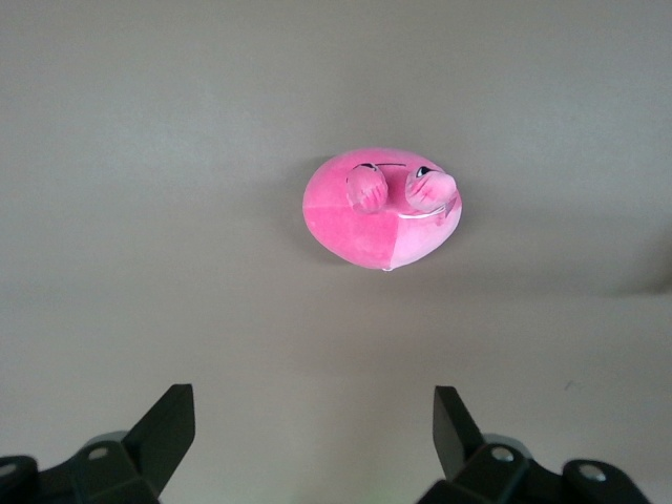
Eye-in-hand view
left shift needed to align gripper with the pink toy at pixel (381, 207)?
no
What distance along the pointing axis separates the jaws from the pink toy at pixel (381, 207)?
9.5 in or so.
